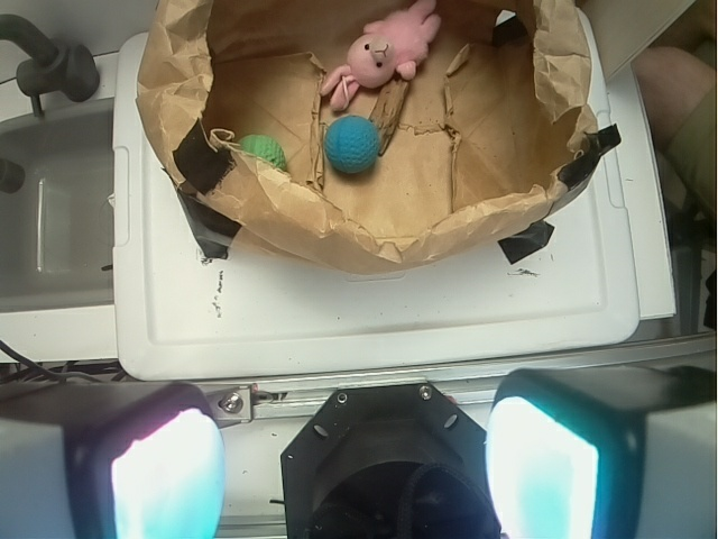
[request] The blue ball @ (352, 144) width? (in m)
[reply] 0.039 m or so.
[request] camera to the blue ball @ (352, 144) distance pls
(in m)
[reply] Estimated at 0.250 m.
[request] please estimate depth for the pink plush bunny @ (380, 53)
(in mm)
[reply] Roughly 252 mm from the viewpoint.
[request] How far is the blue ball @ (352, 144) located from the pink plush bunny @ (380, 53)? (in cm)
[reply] Straight line: 6.9 cm.
